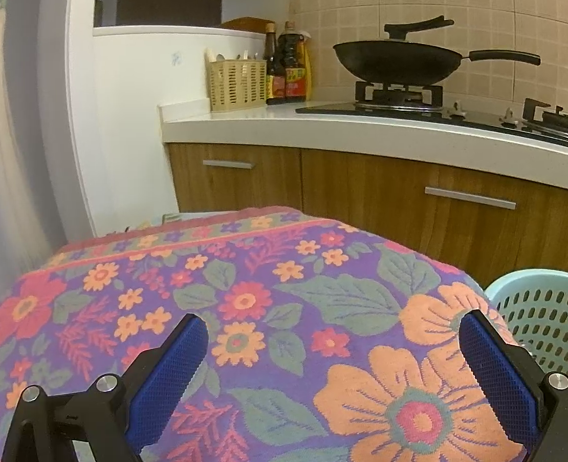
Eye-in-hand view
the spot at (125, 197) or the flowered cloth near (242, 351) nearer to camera The flowered cloth near (242, 351).
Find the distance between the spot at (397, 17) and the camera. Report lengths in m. Approximately 0.808 metres.
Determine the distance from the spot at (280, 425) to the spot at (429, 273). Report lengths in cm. Approximately 19.2 centimetres.
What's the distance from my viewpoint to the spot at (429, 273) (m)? Approximately 0.268 metres.
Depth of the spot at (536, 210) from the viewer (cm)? Approximately 35.5 centimetres.
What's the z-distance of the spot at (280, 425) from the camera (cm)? Approximately 16.0 centimetres.
